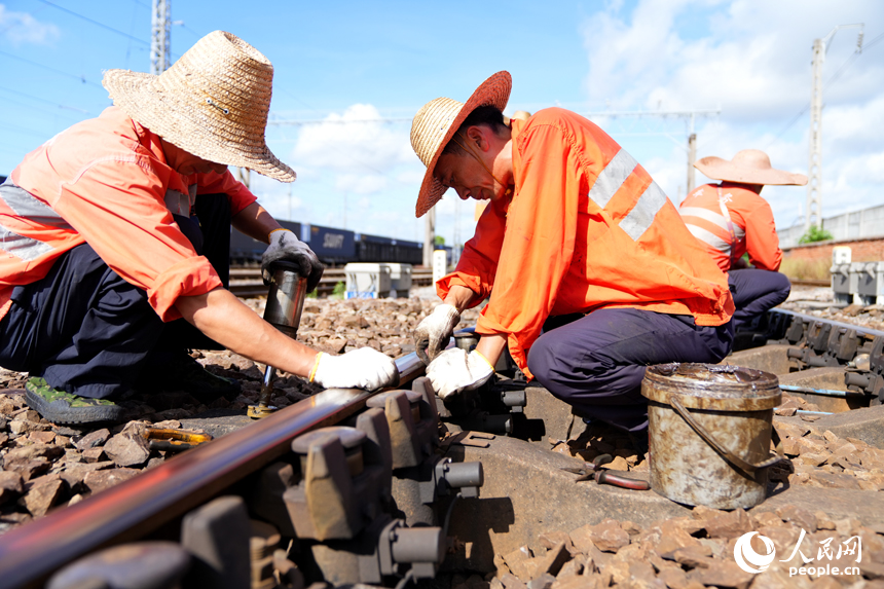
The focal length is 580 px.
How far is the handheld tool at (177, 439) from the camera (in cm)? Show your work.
Edges: (142, 433), (212, 438)
Physical span across the line of sight ≈ 26.3 cm
Span in pixels = √((212 - 142)² + (438 - 433)²) = 70 px
Distance from the camera = focal length · physical span / span in pixels = 580 · 26.3 / 70 = 217.9 cm
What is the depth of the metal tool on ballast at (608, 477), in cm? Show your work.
Edges: (565, 470), (648, 481)
Physical span across the line of sight ≈ 29.4 cm
Span in pixels = √((648 - 565)² + (481 - 470)²) = 84 px
Distance from the camera = focal length · physical span / span in pixels = 580 · 29.4 / 84 = 203.0 cm
